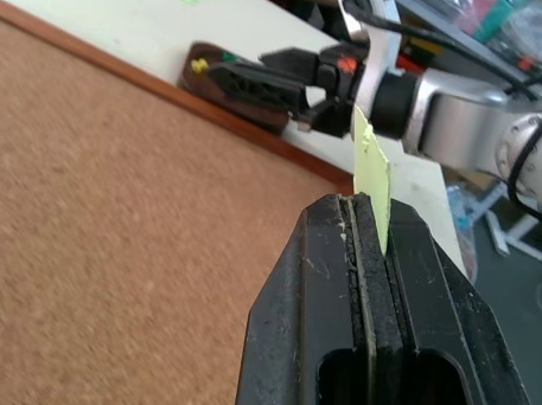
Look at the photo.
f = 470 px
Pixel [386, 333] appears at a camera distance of 2.3 inches.
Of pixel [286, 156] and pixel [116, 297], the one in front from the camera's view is pixel [116, 297].
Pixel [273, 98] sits 13.0 inches from the camera.
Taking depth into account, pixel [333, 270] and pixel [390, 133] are 10.8 inches apart.
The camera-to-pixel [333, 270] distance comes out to 2.6 inches.
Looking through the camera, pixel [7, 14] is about 12.0 inches away.
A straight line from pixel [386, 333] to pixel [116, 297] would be 6.6 inches long.
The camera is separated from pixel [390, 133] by 12.8 inches.
